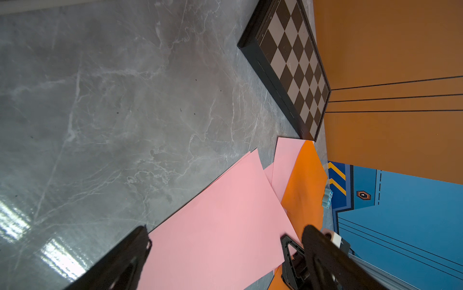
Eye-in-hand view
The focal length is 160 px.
Straight-line range from the fingertips to the pink paper @ (x=288, y=145): 36 cm.
